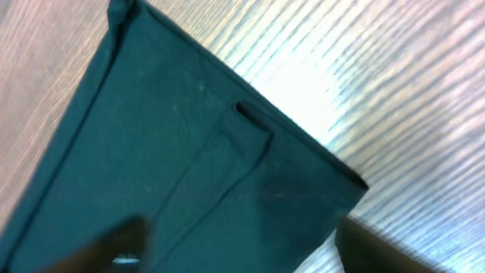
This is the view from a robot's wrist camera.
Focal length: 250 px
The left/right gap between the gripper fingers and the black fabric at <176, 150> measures 2.5in to the left.
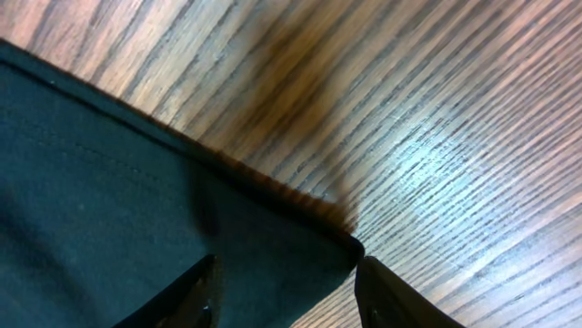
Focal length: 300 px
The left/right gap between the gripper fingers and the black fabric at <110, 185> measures 2.4in to the left.
